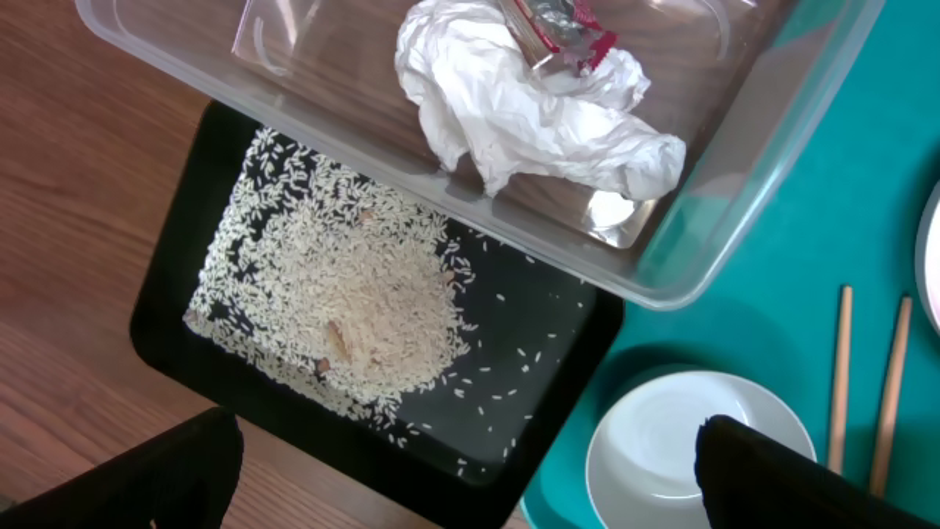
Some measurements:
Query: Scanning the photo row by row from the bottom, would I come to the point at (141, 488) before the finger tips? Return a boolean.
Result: true
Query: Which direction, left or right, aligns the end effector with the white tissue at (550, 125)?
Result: right
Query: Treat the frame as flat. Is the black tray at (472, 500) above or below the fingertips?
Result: below
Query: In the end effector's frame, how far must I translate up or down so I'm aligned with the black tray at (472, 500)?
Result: down 21.4cm
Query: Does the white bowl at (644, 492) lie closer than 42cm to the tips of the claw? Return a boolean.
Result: true
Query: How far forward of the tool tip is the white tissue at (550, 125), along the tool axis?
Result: 17.7cm
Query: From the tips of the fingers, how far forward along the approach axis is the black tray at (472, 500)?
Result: 15.0cm
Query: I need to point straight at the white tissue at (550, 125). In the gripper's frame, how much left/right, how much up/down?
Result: right 3.9cm; up 3.0cm
